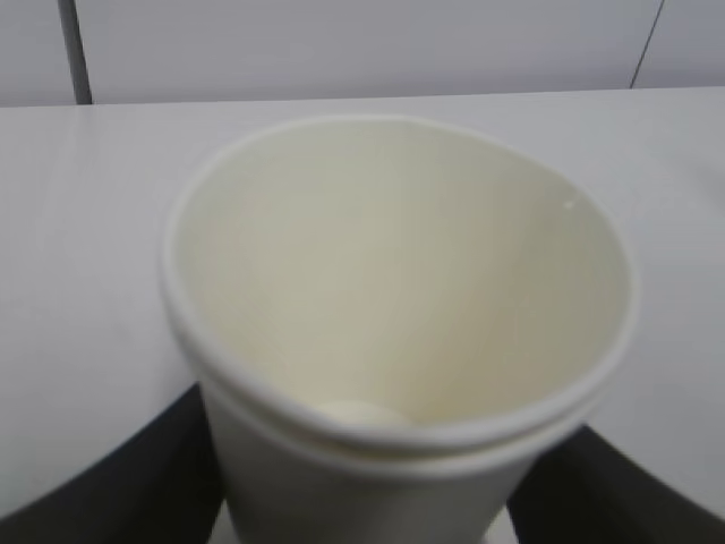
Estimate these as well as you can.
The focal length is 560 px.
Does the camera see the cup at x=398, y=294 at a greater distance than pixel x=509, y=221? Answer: Yes.
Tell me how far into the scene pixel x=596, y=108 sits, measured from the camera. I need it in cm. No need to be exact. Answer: 39
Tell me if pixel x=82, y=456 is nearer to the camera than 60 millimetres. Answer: No.
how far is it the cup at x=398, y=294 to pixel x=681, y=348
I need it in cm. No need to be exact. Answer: 12
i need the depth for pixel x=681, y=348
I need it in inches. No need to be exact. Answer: 8
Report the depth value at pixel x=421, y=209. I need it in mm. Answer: 120
